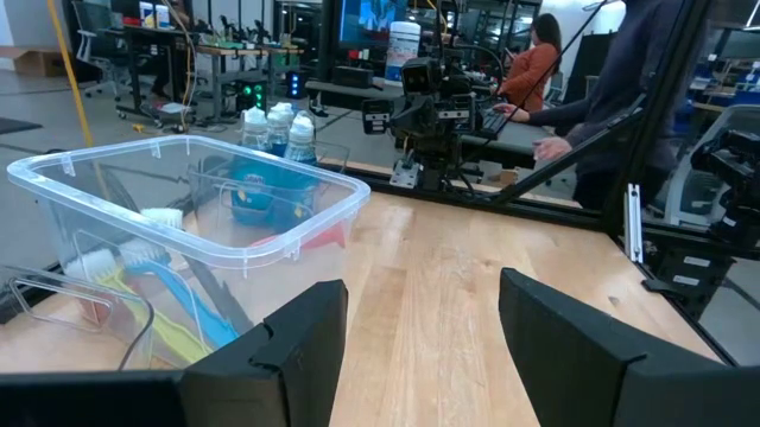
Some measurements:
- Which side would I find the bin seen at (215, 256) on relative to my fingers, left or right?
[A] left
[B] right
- A
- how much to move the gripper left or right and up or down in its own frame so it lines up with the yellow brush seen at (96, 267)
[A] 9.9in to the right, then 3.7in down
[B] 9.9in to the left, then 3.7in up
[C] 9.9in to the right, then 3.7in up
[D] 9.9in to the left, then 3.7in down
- D
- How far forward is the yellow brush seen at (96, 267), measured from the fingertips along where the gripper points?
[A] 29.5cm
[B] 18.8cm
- B
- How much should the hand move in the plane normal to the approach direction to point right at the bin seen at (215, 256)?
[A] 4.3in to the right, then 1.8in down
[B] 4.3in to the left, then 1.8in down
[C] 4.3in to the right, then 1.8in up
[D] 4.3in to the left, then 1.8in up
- B
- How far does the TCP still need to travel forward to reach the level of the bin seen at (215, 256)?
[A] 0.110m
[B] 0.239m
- A
